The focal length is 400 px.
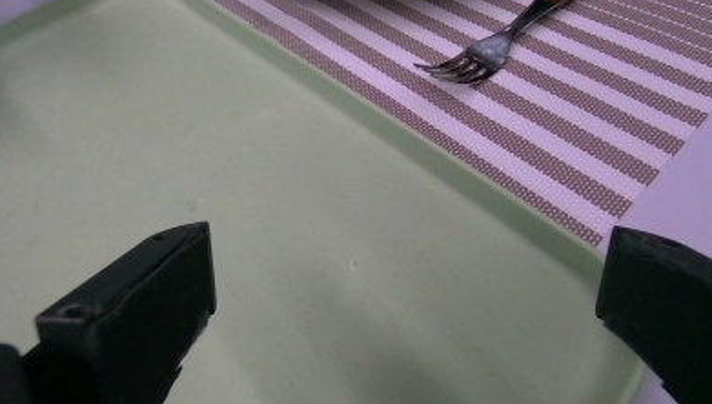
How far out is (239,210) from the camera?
17.5 cm

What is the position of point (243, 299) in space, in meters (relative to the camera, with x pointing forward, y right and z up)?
(0.152, -0.043, -0.037)

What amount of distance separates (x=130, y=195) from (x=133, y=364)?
147mm

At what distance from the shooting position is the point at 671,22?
0.217m

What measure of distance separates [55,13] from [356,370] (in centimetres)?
30.9

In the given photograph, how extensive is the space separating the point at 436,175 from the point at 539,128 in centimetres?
5.9

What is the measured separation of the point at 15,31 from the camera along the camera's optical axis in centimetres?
26.5

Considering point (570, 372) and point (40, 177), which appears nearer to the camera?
point (570, 372)

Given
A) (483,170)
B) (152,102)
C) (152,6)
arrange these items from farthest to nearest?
1. (152,6)
2. (152,102)
3. (483,170)

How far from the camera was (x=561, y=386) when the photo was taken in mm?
123

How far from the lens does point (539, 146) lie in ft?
0.589

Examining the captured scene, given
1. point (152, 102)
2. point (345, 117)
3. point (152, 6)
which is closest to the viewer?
point (345, 117)

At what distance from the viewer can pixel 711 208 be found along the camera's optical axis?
154 millimetres

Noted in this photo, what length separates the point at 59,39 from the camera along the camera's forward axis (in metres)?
0.269

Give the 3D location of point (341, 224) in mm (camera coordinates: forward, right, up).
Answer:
(165, -6, -9)

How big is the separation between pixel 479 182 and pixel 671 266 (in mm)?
91

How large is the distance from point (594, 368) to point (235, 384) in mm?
118

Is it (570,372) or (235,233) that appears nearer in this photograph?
(570,372)

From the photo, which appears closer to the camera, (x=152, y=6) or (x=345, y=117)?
(x=345, y=117)

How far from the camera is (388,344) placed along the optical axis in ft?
0.448

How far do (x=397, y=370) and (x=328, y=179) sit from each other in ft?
0.281

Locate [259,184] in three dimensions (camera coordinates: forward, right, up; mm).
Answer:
(181, -44, 8)

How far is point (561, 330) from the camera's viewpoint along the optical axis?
132 mm
